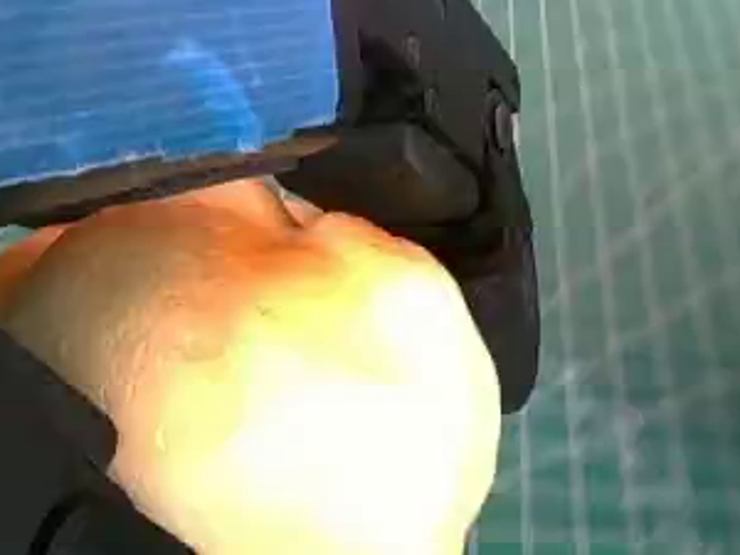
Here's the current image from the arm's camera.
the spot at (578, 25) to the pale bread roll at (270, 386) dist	22.8 centimeters
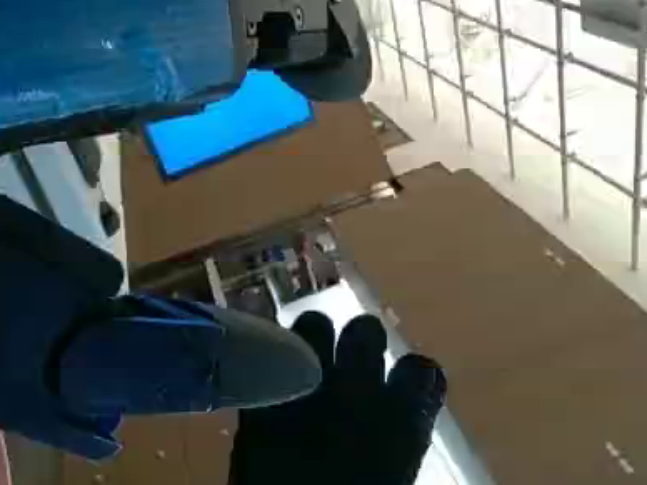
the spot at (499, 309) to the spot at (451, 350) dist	28.7 centimeters
